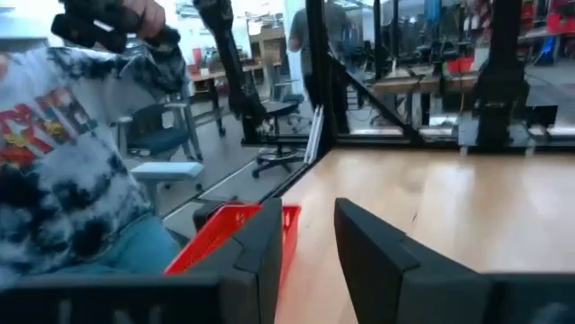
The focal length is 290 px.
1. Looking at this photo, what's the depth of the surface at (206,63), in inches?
around 143.5 inches
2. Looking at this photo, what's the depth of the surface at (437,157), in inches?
around 24.1 inches
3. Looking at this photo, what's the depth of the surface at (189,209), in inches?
around 95.5 inches
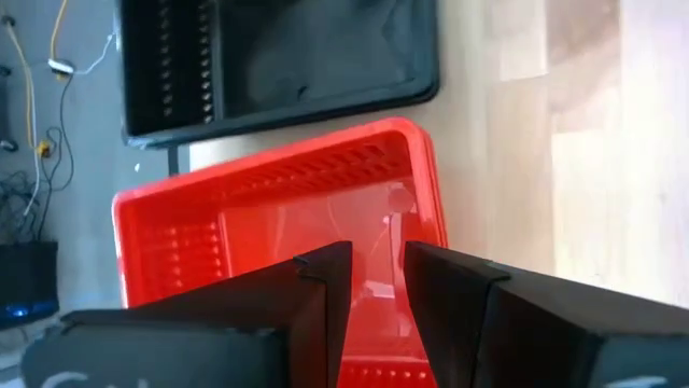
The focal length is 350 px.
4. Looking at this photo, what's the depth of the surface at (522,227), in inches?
around 11.6 inches
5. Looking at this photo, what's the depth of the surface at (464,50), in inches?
around 12.5 inches
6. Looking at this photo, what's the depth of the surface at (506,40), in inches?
around 11.9 inches
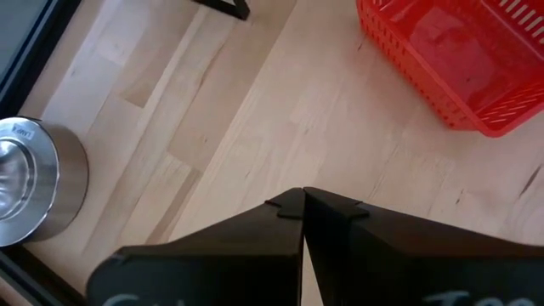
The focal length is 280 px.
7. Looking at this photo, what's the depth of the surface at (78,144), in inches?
around 11.0 inches
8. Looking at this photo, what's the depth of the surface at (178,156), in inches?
around 10.4 inches
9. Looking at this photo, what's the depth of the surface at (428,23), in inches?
around 9.3 inches
